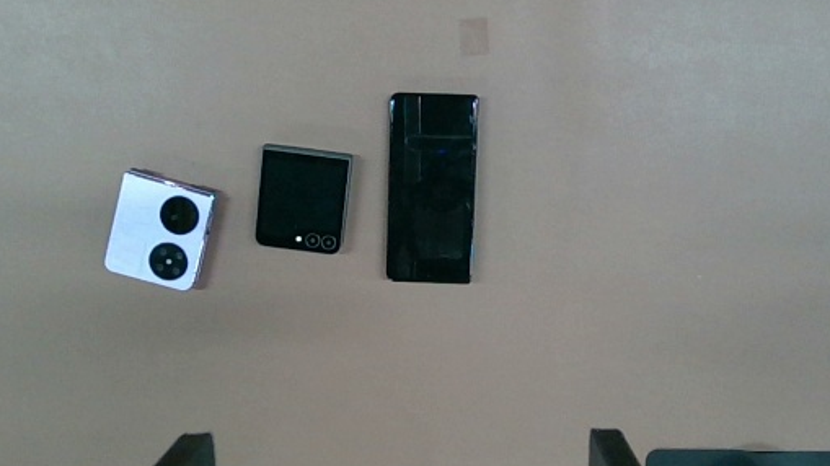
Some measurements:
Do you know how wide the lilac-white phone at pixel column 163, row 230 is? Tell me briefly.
The real width of the lilac-white phone at pixel column 163, row 230 is roughly 7.7 centimetres.
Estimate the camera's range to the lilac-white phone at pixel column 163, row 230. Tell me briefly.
The lilac-white phone at pixel column 163, row 230 is at a depth of 51.7 centimetres.
